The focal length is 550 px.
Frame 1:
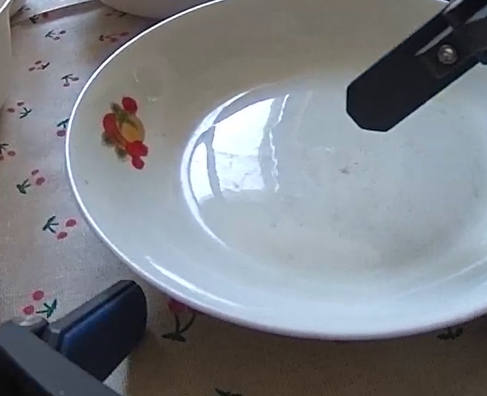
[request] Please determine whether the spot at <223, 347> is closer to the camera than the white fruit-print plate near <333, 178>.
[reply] yep
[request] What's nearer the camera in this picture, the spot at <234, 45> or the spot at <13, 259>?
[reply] the spot at <13, 259>
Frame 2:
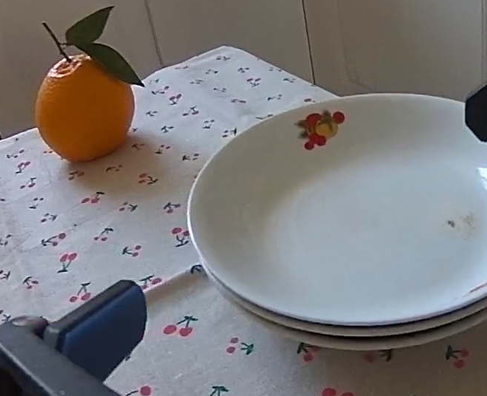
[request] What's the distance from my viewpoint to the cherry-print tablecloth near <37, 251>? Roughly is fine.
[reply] 14 inches
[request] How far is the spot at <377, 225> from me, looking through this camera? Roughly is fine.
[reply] 11 inches
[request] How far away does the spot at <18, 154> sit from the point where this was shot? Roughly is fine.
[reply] 19 inches
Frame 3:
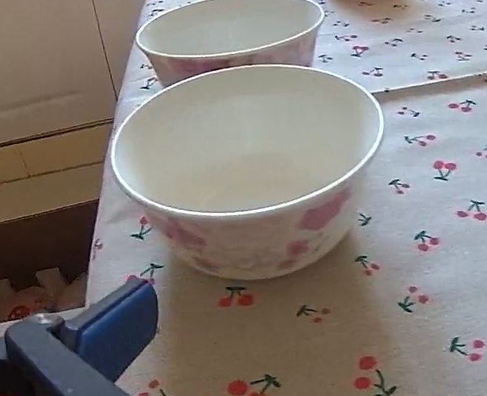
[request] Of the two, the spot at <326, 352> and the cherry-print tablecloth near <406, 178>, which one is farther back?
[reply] the cherry-print tablecloth near <406, 178>
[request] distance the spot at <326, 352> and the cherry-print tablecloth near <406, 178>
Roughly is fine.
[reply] 4 inches
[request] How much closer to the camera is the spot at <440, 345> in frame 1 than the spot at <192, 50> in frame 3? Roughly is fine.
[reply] 8 inches
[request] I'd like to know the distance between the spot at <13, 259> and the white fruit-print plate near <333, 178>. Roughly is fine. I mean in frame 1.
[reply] 5 inches
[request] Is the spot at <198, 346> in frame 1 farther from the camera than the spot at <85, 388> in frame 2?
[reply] yep
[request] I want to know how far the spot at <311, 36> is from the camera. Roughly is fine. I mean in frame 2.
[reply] 51 inches
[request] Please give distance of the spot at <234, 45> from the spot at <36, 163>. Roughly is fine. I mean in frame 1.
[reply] 4 inches
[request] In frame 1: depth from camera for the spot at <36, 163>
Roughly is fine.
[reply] 9 inches
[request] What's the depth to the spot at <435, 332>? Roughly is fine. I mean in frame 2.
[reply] 8 inches
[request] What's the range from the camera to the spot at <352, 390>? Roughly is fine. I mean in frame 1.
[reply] 6 inches
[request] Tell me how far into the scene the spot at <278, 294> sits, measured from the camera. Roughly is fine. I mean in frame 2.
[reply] 10 inches
